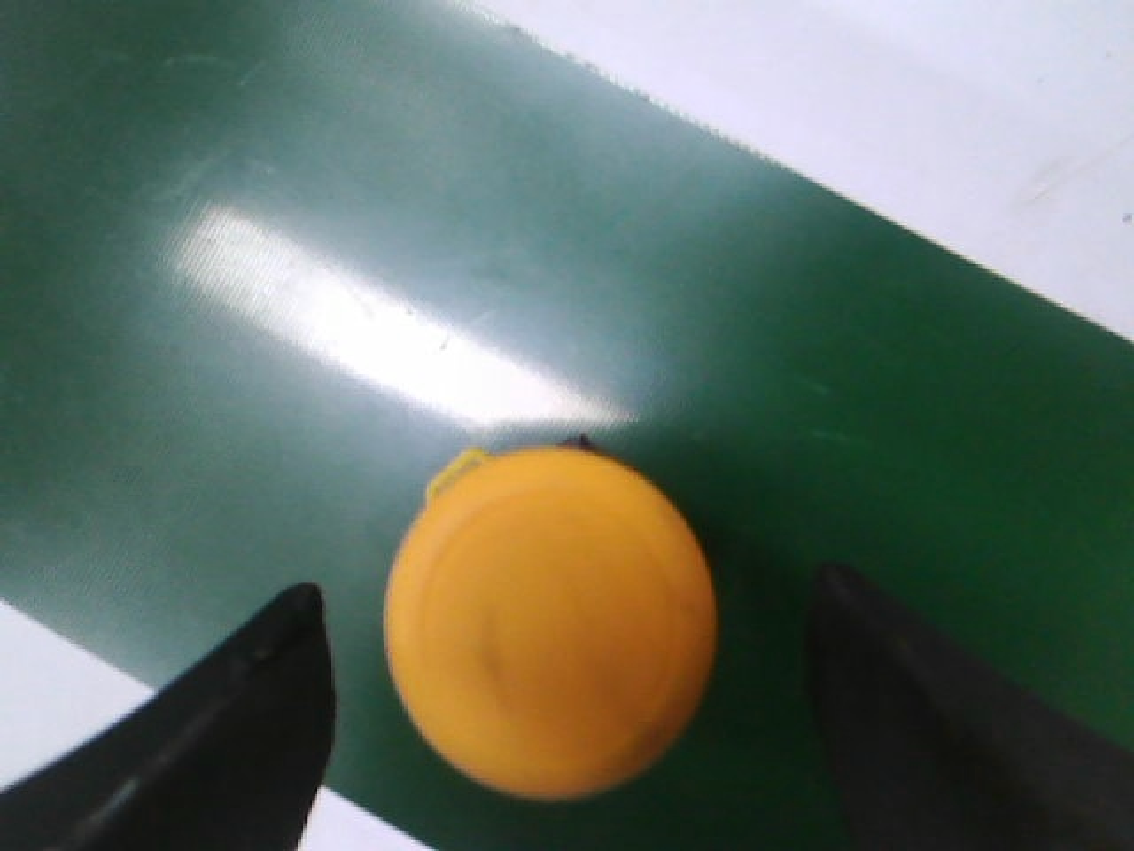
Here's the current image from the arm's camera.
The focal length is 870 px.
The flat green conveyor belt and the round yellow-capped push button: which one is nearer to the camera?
the round yellow-capped push button
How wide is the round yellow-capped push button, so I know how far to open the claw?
1.7 in
